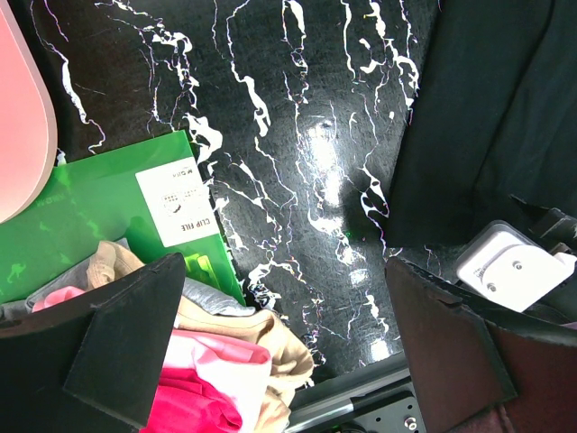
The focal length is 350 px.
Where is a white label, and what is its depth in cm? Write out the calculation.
Position in the image: (175, 193)
Edge pixels: (166, 164), (190, 240)
Size in pixels = √((190 − 166)² + (240 − 164)²) = 80 px
Physical size ≈ 7.0 cm
Depth = focal length × physical size ÷ size in pixels = 350 × 7.0 ÷ 80 = 30.6 cm
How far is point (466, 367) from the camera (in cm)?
8.4
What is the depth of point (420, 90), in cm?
32.9
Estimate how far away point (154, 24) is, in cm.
28.3
